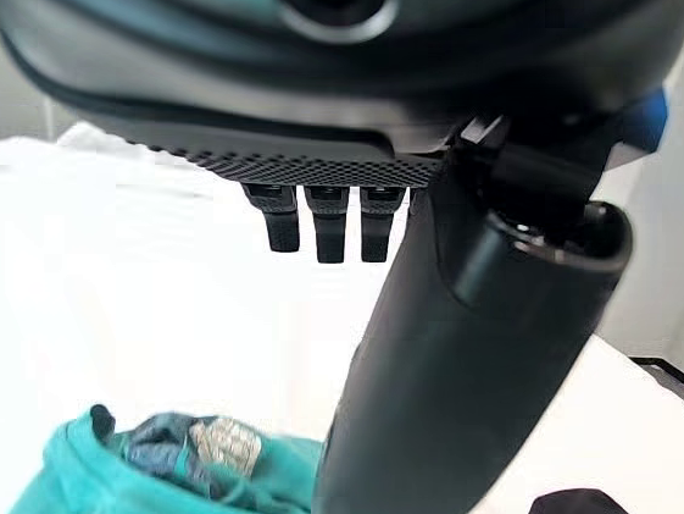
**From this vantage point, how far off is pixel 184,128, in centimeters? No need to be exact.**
I'd say 6 centimeters.

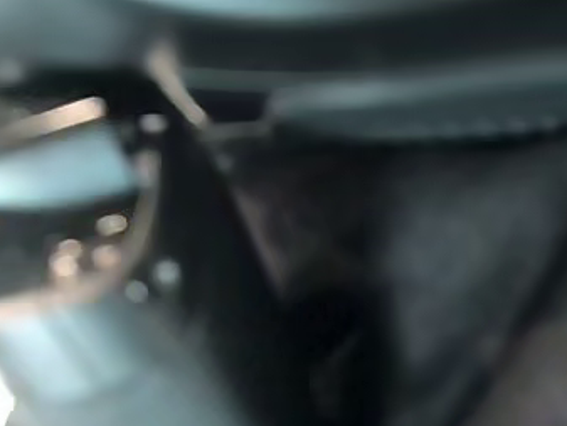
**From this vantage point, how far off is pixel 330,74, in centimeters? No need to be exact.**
I'd say 7 centimeters.

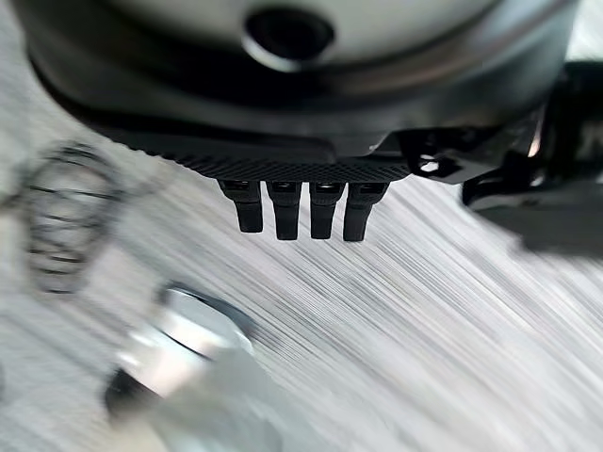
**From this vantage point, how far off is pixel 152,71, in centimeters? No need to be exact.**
I'd say 6 centimeters.

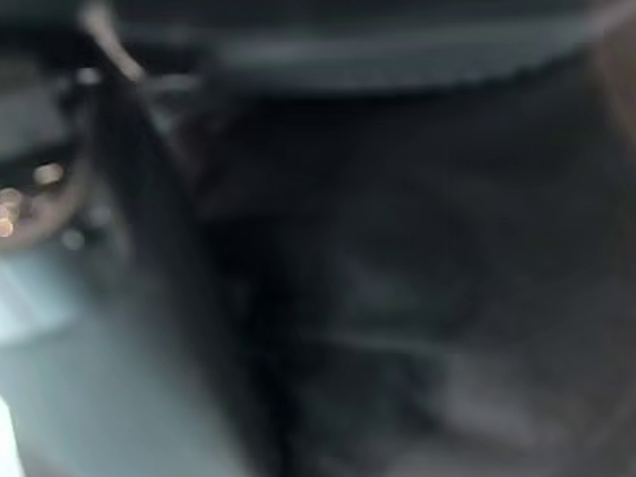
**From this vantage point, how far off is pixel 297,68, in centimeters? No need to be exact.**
I'd say 7 centimeters.

